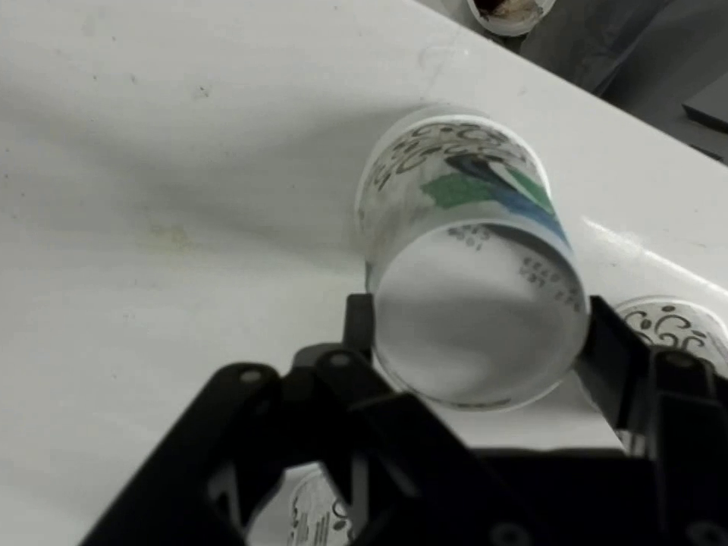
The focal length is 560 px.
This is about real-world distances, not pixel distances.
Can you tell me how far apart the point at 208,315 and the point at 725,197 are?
0.299m

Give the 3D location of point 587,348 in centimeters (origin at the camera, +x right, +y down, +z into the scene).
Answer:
(6.2, 2.1, 15.4)

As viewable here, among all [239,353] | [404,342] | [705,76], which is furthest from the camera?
[705,76]

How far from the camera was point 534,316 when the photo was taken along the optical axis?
0.162 meters

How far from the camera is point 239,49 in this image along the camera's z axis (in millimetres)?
282

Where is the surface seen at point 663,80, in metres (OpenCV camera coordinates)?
(0.327, -0.210, 0.606)

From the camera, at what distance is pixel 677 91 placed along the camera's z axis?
1.838 feet

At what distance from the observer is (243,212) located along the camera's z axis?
31.6 centimetres

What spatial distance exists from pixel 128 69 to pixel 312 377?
9.36 inches

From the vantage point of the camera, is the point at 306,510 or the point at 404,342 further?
the point at 306,510

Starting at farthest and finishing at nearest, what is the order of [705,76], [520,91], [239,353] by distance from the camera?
[705,76] → [239,353] → [520,91]

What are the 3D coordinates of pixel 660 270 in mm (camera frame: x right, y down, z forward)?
(166, -1, 310)

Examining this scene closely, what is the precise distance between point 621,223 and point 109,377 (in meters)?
0.330

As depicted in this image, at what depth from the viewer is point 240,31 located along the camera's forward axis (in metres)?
0.279

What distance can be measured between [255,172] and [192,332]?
0.371ft

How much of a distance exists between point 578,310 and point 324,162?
0.590 feet

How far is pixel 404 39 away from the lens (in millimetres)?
274

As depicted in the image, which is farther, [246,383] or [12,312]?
[12,312]

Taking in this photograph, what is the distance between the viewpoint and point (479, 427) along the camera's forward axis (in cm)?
36.2

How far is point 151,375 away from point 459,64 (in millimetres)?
269

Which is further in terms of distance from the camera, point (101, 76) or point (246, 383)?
point (101, 76)

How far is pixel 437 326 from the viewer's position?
168mm

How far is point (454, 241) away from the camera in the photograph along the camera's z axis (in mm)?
159
